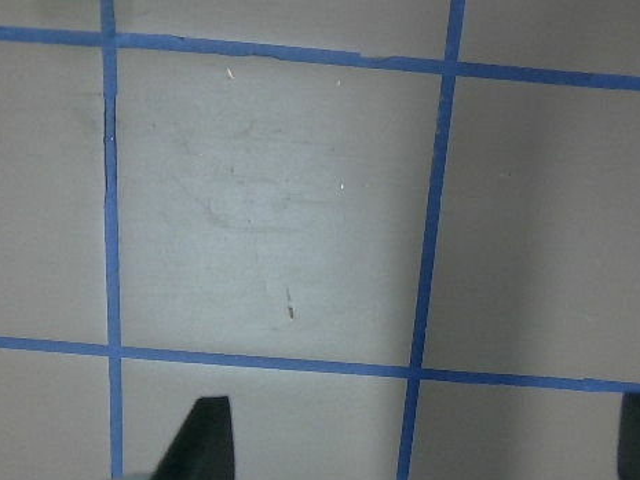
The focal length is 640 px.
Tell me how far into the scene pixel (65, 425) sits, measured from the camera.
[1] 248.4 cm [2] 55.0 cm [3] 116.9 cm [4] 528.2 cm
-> 2
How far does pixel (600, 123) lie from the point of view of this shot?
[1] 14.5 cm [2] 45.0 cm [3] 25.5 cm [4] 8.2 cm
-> 2
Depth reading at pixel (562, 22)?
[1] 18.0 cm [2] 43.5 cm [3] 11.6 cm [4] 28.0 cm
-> 2
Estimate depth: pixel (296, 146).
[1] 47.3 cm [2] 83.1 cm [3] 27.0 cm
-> 1
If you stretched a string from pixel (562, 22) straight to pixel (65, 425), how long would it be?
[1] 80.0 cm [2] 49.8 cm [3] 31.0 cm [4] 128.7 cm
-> 2
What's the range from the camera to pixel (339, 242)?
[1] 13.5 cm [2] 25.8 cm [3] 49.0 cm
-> 3
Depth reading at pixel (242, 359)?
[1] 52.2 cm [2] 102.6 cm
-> 1
